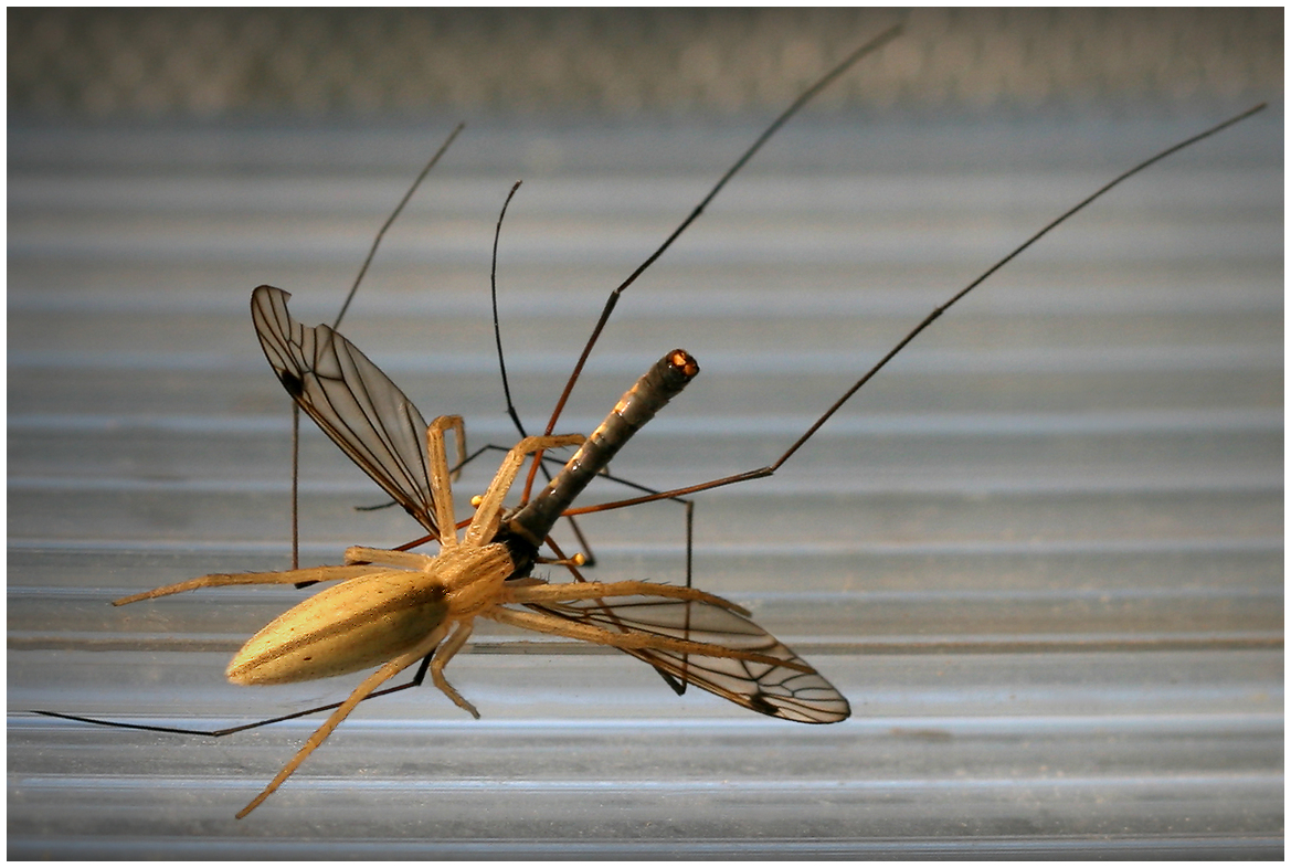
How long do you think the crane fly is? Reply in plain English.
Somewhere around 5.8cm.

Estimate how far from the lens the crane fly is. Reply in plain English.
Somewhere near 8.0cm.

